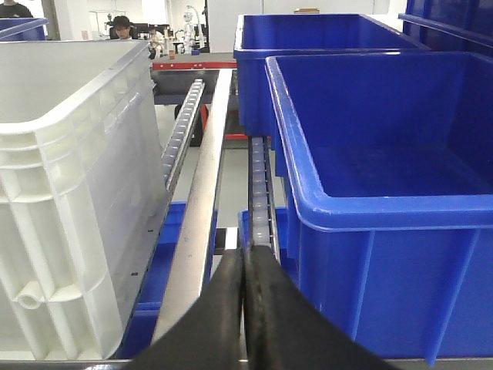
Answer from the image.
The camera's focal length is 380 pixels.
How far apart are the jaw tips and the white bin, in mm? 185 mm
